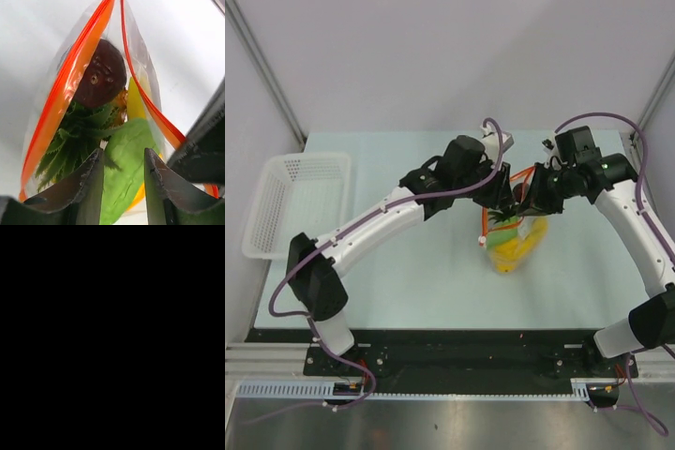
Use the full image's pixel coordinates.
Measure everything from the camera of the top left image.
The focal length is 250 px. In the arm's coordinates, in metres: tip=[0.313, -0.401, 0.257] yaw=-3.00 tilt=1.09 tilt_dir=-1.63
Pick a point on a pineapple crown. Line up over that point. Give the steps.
Pineapple crown: pixel (70, 142)
Going straight down, the gripper lands at: (66, 156)
Gap right in the image: about -0.022 m
Gap up in the image: about 0.007 m
Image right, in the arm's axes = (cos(yaw), sin(yaw)) = (cos(-3.00), sin(-3.00)) = (-0.990, -0.141)
Image up, in the arm's axes = (-sin(yaw), cos(yaw)) = (0.141, -0.990)
Move = gap right * image right + gap up * image up = -0.022 * (-0.990, -0.141) + 0.007 * (0.141, -0.990) = (0.023, -0.004) m
Goal = tip + move = (0.313, -0.401) + (0.023, -0.004) = (0.336, -0.405) m
Length of the move = sqrt(0.023^2 + (-0.004)^2) = 0.023 m
Lined up before moving (within 0.02 m)? 0.023 >= 0.02, so no
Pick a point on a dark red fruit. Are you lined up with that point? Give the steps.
Dark red fruit: pixel (100, 74)
Going straight down, the gripper lands at: (66, 156)
Gap right in the image: about -0.010 m (measured parallel to the ground, though from here the point appears right of the landing spot)
Gap up in the image: about 0.049 m
Image right, in the arm's axes = (cos(yaw), sin(yaw)) = (cos(-3.00), sin(-3.00)) = (-0.990, -0.141)
Image up, in the arm's axes = (-sin(yaw), cos(yaw)) = (0.141, -0.990)
Move = gap right * image right + gap up * image up = -0.010 * (-0.990, -0.141) + 0.049 * (0.141, -0.990) = (0.017, -0.047) m
Goal = tip + move = (0.313, -0.401) + (0.017, -0.047) = (0.330, -0.448) m
Length of the move = sqrt(0.017^2 + (-0.047)^2) = 0.050 m
Lined up (within 0.02 m)? 0.050 >= 0.02, so no
